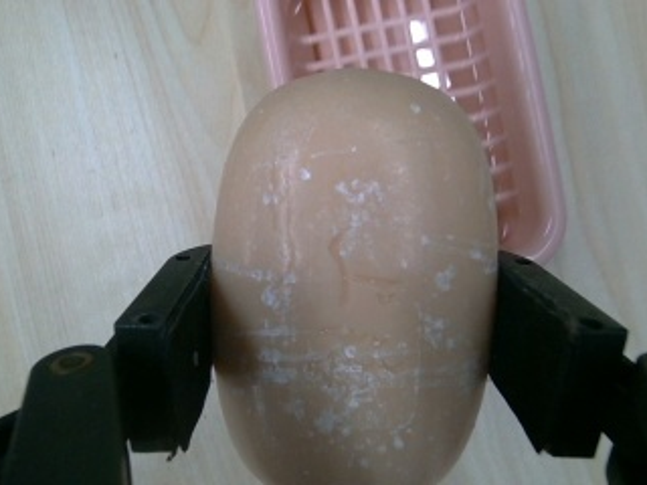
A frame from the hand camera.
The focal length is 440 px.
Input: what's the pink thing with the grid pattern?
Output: a plastic basket
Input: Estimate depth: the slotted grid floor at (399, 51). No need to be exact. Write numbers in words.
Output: One hundred fifty-five millimetres.
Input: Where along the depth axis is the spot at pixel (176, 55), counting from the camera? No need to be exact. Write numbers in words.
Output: One hundred sixty-nine millimetres.
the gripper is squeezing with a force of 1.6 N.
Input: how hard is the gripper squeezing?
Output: it's squeezing with a force of 1.6 N.
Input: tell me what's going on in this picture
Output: a black gripper is holding a smooth, tan, rounded object with white scuffs above a light wood-grain surface, with a pink plastic basket behind it.
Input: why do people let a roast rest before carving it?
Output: resting helps the meat hold on to its juices when it's cut.
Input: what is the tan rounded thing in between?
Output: it's in between the two black gripper fingers.
